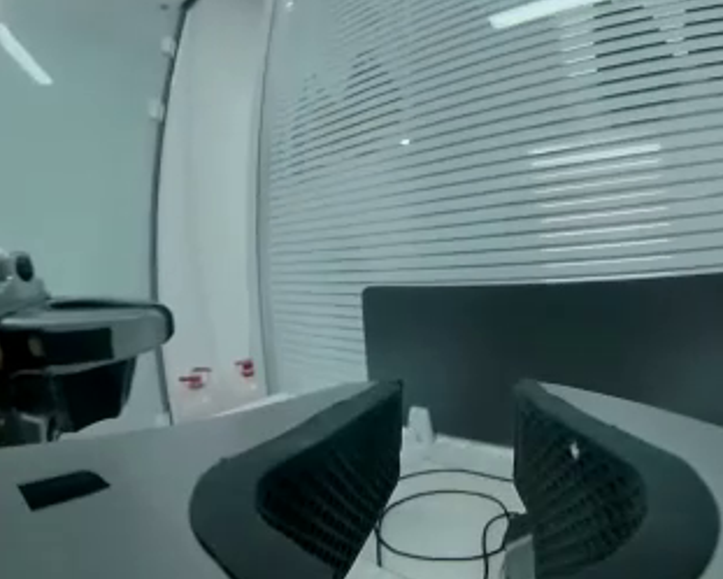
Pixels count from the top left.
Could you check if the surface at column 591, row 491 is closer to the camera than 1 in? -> No
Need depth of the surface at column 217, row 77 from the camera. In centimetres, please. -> The surface at column 217, row 77 has a depth from the camera of 129.9 cm.
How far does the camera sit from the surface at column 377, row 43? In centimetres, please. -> The estimated depth of the surface at column 377, row 43 from the camera is 61.8 cm.
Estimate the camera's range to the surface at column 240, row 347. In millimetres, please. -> In this image, the depth of the surface at column 240, row 347 is roughly 1412 mm.
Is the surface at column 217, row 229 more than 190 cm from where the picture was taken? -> No
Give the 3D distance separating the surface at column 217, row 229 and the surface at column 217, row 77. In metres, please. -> The straight-line distance between the surface at column 217, row 229 and the surface at column 217, row 77 is 0.637 m.
